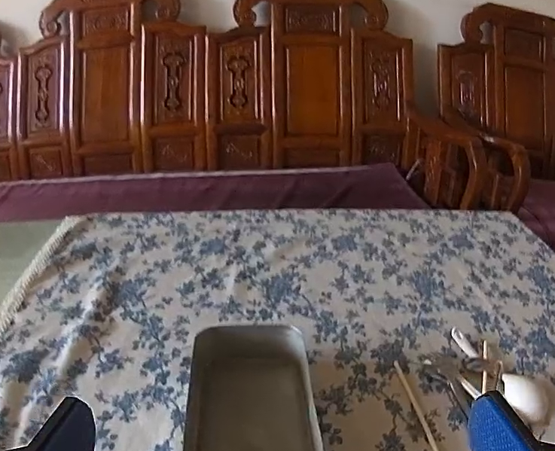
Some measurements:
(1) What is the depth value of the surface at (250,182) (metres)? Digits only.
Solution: 1.422
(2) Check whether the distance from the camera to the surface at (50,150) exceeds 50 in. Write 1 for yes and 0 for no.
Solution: 1
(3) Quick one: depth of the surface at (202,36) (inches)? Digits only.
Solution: 57.7
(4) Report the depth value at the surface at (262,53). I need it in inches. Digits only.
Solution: 58.4
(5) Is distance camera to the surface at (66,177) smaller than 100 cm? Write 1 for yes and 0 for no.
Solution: 0
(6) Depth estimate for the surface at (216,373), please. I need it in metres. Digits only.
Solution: 0.515
